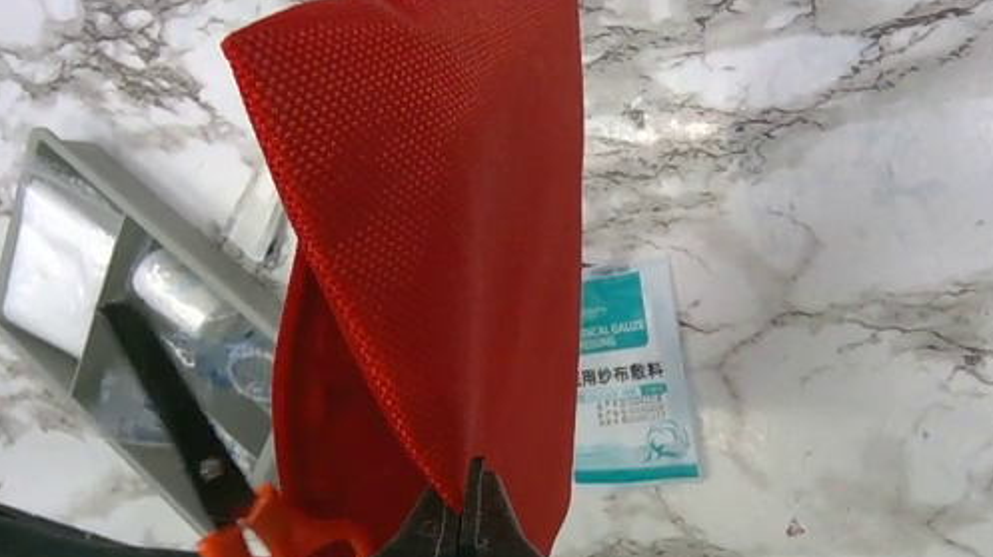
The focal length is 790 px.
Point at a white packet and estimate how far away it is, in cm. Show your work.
Location: (636, 418)
Edges: (638, 264), (638, 482)
Apparent span = 482 − 264 = 218 px
Actual span ≈ 9.6 cm
Distance from the camera = focal length × actual span ÷ apparent span = 790 × 9.6 ÷ 218 = 34.8 cm
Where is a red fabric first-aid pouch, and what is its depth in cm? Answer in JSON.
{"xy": [418, 108], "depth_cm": 10.9}
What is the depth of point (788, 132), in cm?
29.9
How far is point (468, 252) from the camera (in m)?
0.120
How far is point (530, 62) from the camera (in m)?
0.149
